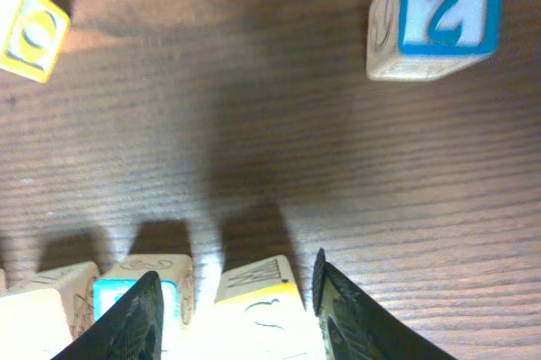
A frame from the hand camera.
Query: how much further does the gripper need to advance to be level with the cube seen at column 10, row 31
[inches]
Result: 1.9 in.
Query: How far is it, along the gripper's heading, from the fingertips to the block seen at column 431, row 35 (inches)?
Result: 1.5 in.
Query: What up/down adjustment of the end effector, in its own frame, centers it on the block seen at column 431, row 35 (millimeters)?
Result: Up: 70 mm.
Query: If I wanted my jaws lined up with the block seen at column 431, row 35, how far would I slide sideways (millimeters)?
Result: Right: 62 mm.
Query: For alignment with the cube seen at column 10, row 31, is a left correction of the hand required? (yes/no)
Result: Yes.
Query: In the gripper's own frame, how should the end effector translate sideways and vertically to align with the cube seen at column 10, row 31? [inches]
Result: Left: 3.0 in and up: 2.8 in.
